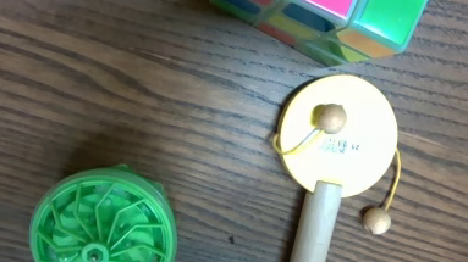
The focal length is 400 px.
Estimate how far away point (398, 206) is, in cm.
18.4
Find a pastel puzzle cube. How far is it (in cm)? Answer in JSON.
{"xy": [341, 12], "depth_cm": 10.4}
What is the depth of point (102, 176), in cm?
13.8
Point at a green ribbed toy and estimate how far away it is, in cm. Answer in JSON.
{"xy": [103, 237], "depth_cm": 14.1}
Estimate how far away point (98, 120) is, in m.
0.155
